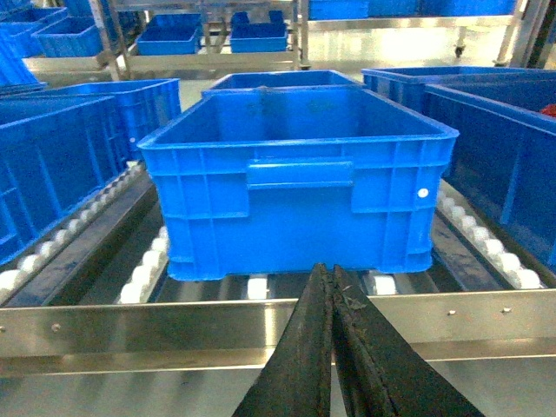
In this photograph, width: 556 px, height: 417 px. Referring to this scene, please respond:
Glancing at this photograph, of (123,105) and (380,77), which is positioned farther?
(380,77)

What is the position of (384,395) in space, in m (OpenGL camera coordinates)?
(0.018, -0.032, -0.061)

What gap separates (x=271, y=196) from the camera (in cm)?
36.0

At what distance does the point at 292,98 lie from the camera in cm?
72.7

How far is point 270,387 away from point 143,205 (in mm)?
621

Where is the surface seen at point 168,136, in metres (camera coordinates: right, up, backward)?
(-0.136, 0.093, -0.410)

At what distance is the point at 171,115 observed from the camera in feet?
3.432

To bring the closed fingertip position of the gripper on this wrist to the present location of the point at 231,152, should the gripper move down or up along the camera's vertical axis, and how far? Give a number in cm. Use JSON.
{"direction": "up", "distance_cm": 8.4}

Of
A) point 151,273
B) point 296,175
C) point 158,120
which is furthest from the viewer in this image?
point 158,120

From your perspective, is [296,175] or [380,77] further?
[380,77]

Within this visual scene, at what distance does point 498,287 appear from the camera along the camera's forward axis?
0.360 m

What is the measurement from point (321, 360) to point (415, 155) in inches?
12.64

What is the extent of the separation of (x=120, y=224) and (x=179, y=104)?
2.237ft

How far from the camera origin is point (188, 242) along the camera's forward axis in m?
0.392

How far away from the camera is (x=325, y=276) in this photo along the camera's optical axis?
9.5 cm

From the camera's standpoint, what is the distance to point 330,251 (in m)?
0.399

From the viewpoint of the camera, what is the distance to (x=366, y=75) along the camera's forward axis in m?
1.070

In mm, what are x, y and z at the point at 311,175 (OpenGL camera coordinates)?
(27, 39, -340)

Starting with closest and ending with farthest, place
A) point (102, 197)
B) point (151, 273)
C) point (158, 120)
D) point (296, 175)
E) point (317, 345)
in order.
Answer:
point (317, 345), point (296, 175), point (151, 273), point (102, 197), point (158, 120)

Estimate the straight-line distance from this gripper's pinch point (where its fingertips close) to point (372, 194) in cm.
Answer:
28.0

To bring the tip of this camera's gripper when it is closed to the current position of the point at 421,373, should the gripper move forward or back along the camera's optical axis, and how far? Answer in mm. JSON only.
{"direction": "back", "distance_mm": 41}

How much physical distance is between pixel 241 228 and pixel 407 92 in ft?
2.052

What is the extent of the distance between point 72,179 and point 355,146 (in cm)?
51.3

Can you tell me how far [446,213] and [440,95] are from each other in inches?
10.68

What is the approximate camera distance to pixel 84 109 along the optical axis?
2.126ft

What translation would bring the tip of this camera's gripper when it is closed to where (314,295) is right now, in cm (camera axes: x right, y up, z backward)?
(-0.1, 0.3, 1.4)

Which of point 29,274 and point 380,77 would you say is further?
point 380,77
